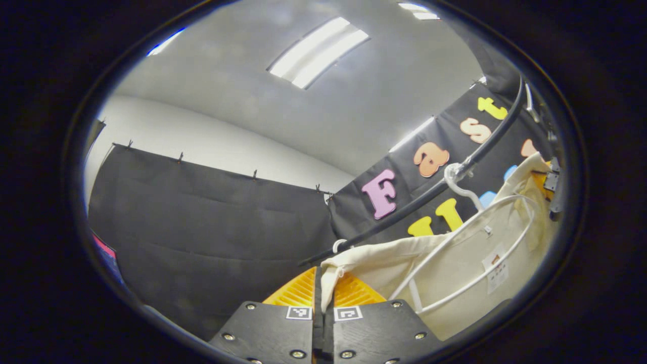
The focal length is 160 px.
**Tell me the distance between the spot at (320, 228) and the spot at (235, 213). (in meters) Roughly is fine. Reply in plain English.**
The distance of the spot at (320, 228) from the spot at (235, 213) is about 0.64 m.

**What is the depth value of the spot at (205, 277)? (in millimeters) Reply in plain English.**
Relative to the camera, the spot at (205, 277) sits at a depth of 472 mm.

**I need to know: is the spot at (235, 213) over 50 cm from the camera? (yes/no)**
Yes

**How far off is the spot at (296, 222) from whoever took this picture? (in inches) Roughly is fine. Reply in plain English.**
The distance from the camera to the spot at (296, 222) is 44 in.

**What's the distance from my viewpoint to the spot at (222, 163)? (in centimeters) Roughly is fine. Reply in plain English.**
Looking through the camera, the spot at (222, 163) is about 113 cm away.

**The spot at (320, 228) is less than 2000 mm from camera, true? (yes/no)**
Yes

